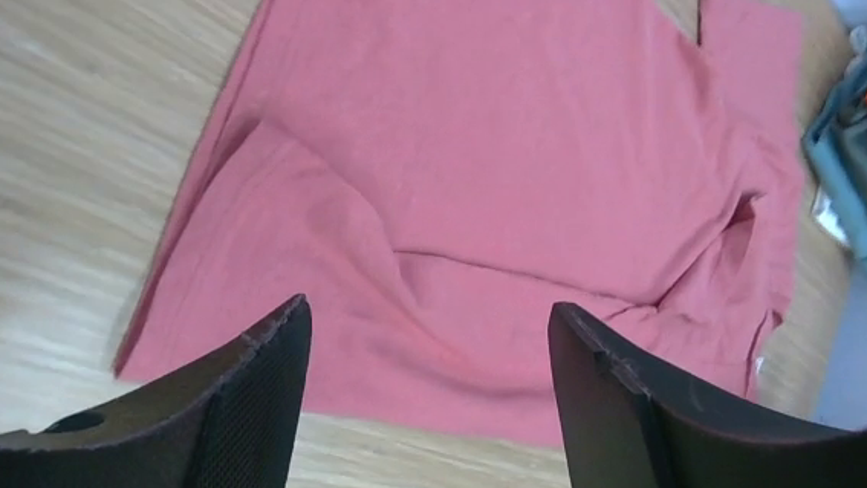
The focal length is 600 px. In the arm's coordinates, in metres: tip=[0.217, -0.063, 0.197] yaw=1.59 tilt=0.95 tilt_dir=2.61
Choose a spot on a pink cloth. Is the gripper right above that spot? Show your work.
Pink cloth: at (465, 133)
Where the gripper would land: (213, 239)
Gap right in the picture ~ 0.161 m
Gap up in the picture ~ 0.056 m
Picture right, in the arm's axes = (cos(yaw), sin(yaw)) = (cos(1.59), sin(1.59)) = (-0.019, 1.000)
Picture up, in the arm's axes = (-sin(yaw), cos(yaw)) = (-1.000, -0.019)
Move = gap right * picture right + gap up * picture up = 0.161 * (-0.019, 1.000) + 0.056 * (-1.000, -0.019) = (-0.059, 0.160) m
New position = tip + move = (0.217, -0.063) + (-0.059, 0.160) = (0.158, 0.097) m
Distance to move = sqrt((-0.059)**2 + 0.160**2) = 0.171 m
Lined up (within 0.02 m)? 0.171 >= 0.02, so no
